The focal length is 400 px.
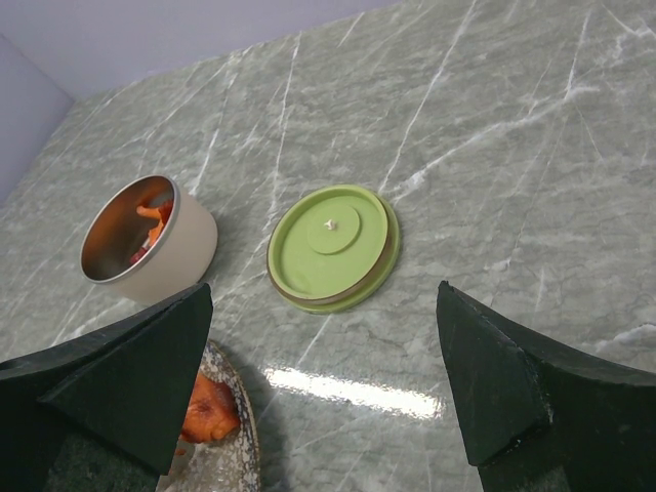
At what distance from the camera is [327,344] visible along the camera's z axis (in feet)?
0.959

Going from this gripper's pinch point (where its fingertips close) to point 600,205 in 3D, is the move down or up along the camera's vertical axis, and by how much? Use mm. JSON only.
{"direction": "up", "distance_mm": 44}

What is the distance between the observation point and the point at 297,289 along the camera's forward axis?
320 millimetres

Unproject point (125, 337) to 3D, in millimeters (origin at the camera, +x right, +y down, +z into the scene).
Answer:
(-49, 22, 93)

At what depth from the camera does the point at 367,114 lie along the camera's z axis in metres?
0.400

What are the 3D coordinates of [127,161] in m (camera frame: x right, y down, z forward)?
(-0.297, -0.118, 0.570)

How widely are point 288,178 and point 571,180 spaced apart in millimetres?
246

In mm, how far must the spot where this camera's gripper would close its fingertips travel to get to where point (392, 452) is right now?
144

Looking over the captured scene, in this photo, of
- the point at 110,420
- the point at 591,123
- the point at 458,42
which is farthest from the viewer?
the point at 458,42

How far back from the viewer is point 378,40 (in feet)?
1.491

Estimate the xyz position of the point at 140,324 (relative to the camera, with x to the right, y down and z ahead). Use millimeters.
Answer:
(-49, 20, 101)

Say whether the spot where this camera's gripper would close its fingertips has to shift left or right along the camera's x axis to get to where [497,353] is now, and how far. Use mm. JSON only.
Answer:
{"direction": "right", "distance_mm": 42}

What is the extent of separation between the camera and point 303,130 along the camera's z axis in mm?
430

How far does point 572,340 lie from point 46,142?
924mm

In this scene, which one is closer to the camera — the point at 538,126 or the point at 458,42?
the point at 538,126

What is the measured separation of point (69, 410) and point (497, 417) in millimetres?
87

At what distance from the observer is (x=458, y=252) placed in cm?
28.4

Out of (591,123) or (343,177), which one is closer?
(591,123)

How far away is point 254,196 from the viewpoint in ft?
1.349

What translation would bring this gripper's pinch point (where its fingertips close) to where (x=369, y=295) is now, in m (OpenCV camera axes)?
(0.030, 0.020, 0.149)

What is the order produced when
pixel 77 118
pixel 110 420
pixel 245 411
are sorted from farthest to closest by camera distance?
pixel 77 118, pixel 245 411, pixel 110 420

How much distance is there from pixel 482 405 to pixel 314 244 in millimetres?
238

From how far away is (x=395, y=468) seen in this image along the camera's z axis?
0.767 feet

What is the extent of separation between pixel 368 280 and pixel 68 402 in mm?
231

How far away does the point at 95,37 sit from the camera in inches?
25.98

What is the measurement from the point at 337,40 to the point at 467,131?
0.246 meters

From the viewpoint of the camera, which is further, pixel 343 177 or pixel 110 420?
pixel 343 177
